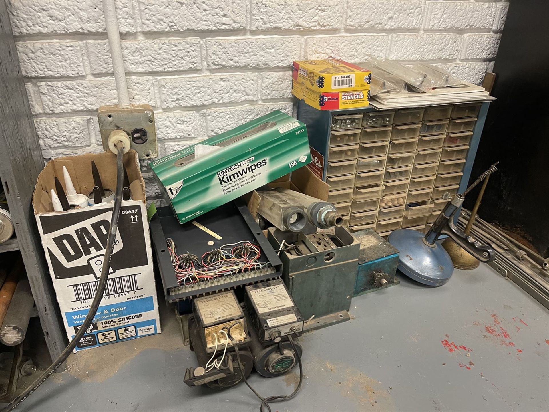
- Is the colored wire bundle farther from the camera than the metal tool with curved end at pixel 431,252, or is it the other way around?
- the metal tool with curved end
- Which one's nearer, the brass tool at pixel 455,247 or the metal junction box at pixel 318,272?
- the metal junction box
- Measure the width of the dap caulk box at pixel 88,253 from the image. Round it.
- 19 cm
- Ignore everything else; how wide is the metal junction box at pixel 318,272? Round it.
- 15 cm
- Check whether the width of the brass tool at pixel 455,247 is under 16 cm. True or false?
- true
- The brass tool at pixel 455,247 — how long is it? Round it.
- 27 cm
